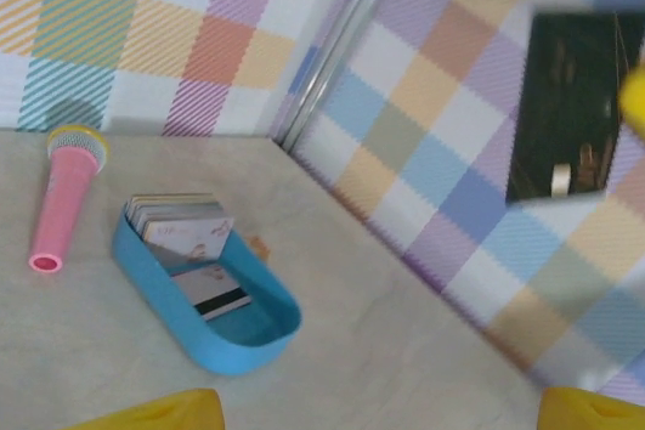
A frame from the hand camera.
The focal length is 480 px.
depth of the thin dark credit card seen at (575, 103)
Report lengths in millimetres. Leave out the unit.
203
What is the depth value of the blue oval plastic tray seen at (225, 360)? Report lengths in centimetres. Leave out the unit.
37.2
